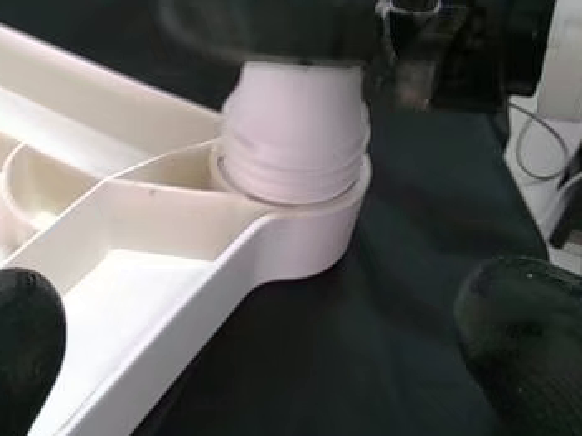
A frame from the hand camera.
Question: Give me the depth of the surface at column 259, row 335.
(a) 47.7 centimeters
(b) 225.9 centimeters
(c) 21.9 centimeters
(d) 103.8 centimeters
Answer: (c)

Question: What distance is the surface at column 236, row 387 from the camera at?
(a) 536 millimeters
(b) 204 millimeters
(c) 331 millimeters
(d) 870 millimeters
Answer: (b)

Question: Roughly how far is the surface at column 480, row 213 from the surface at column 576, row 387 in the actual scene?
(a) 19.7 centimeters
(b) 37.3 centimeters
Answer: (a)

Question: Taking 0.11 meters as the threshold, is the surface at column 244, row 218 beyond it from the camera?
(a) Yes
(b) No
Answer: (a)

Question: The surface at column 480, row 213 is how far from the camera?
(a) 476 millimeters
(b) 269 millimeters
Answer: (b)

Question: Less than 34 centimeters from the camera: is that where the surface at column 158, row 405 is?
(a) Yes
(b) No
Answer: (a)

